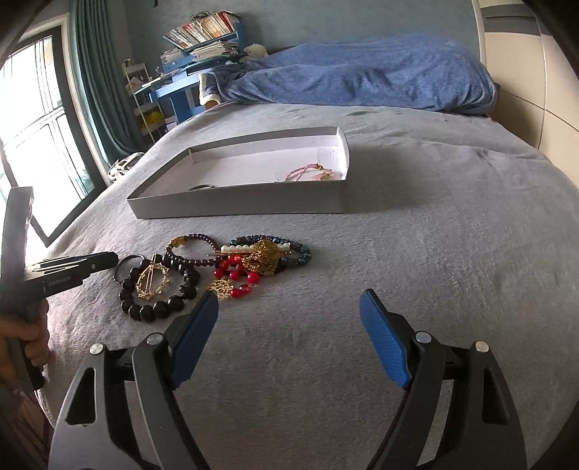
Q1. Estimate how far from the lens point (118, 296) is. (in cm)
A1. I'd say 17.2 centimetres.

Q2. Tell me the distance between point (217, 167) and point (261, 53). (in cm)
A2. approx 149.0 centimetres

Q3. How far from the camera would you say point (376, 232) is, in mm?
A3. Maybe 187 millimetres.

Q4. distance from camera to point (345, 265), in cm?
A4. 16.6 centimetres or so.

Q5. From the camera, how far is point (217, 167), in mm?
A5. It's about 357 millimetres away.

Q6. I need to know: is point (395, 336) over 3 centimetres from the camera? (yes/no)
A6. yes

